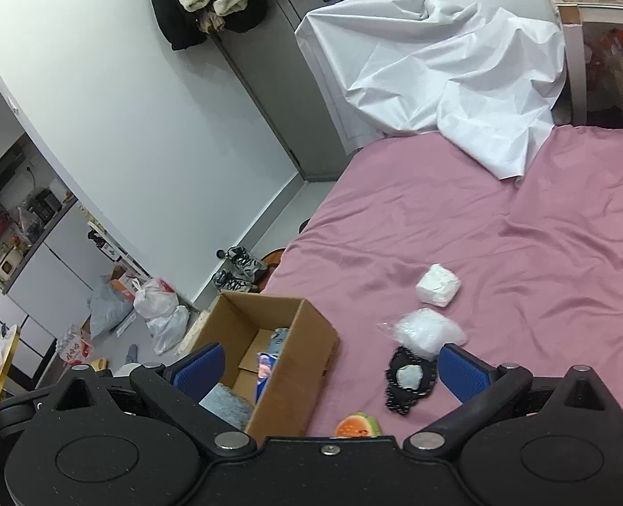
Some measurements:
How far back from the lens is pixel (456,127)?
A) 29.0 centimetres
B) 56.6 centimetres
B) 56.6 centimetres
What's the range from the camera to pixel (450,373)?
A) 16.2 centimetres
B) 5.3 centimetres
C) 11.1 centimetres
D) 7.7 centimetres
C) 11.1 centimetres
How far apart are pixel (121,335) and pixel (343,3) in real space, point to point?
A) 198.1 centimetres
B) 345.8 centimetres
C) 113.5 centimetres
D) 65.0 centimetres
A) 198.1 centimetres
